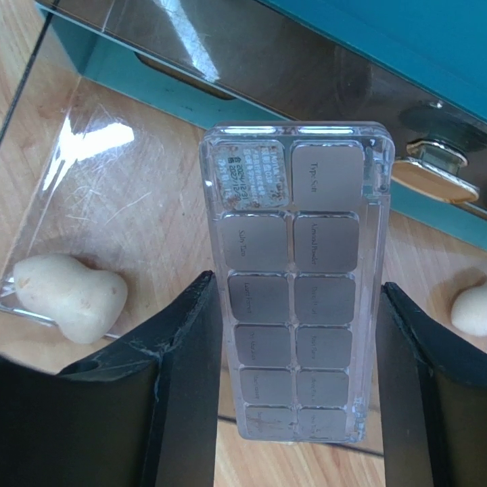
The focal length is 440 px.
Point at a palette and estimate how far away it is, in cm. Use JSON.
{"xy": [295, 174], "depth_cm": 11.9}
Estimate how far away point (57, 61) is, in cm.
24.3
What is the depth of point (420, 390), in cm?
9.0
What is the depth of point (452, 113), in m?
0.143
